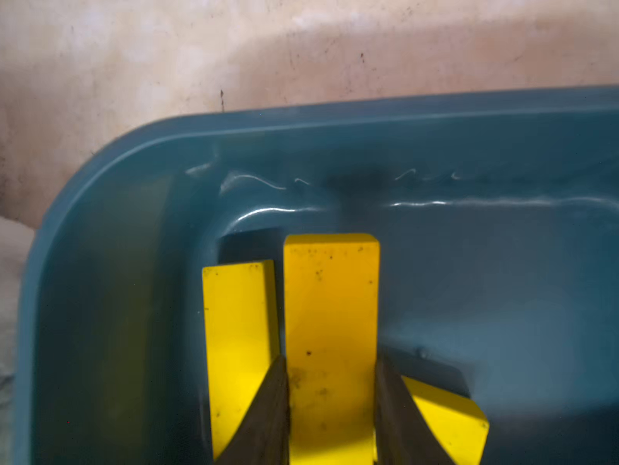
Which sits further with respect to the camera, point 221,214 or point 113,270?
point 221,214

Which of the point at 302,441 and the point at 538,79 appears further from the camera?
the point at 538,79

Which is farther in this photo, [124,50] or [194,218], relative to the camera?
[124,50]

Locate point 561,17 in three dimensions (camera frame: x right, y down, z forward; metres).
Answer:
(0.123, -0.098, 0.116)

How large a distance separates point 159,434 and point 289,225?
99 millimetres

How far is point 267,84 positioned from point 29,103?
139mm

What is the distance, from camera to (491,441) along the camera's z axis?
112 mm

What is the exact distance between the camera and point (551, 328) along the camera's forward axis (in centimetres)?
10.8

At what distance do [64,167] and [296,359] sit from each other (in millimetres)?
167

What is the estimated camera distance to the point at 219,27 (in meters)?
0.144

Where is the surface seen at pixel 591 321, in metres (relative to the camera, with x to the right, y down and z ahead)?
(0.124, 0.037, 0.105)

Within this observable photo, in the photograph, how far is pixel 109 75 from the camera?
15.3 centimetres

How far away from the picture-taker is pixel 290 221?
0.128 meters

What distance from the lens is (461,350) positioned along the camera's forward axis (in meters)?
0.114

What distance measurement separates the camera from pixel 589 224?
107 millimetres

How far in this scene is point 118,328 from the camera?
98 mm

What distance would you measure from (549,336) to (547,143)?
8.4 centimetres

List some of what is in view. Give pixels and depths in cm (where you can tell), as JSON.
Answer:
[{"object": "long yellow block", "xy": [331, 297], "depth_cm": 7.7}, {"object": "dark blue bin", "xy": [477, 128]}]
